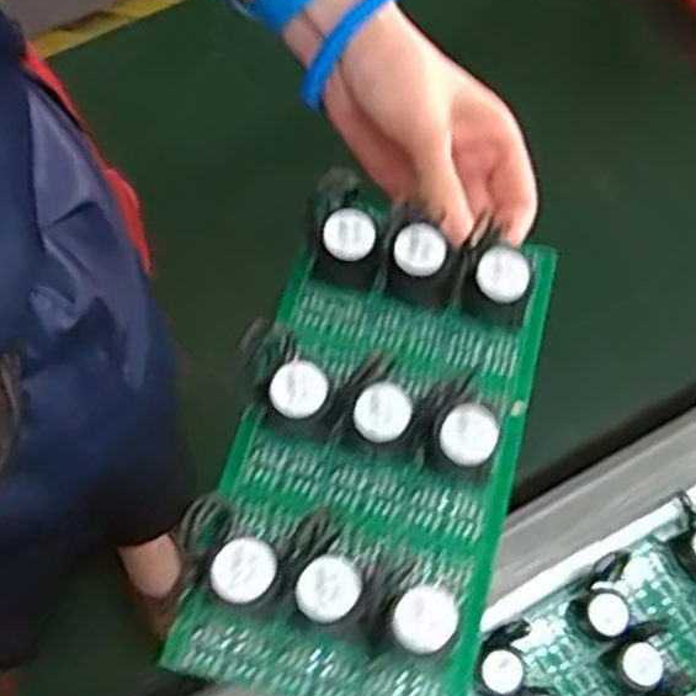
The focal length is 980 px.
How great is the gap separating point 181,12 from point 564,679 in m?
1.209

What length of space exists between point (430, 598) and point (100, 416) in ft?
1.153

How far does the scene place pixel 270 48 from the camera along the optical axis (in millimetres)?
1437

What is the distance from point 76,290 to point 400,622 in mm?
299

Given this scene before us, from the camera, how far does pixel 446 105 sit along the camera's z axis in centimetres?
41.9

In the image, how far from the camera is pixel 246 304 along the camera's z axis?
1.459 metres

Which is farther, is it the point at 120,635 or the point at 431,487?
the point at 120,635

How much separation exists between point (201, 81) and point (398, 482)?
120.8 centimetres

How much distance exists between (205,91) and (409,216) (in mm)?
1148

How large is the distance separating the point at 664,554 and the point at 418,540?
0.790 ft

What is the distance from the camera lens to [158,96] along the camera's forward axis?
148.0 cm

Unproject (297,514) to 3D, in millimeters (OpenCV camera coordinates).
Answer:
(-19, 62, 366)

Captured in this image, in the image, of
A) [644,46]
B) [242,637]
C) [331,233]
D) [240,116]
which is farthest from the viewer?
[644,46]

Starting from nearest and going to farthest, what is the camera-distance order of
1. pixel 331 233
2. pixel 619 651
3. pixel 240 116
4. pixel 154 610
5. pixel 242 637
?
pixel 242 637, pixel 331 233, pixel 619 651, pixel 154 610, pixel 240 116

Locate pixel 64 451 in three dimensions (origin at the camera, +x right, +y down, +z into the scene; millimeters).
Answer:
(-177, 65, 618)

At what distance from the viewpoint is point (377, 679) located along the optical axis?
34.0 centimetres

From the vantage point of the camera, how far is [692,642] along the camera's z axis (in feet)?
1.745

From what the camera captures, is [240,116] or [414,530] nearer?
[414,530]

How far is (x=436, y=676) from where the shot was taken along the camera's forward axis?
34.2 centimetres

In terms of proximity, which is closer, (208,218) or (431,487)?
(431,487)

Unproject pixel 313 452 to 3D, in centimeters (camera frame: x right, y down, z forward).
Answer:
(-1.3, 4.0, 37.5)

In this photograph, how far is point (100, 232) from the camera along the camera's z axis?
1.809ft

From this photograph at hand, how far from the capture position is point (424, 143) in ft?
1.328
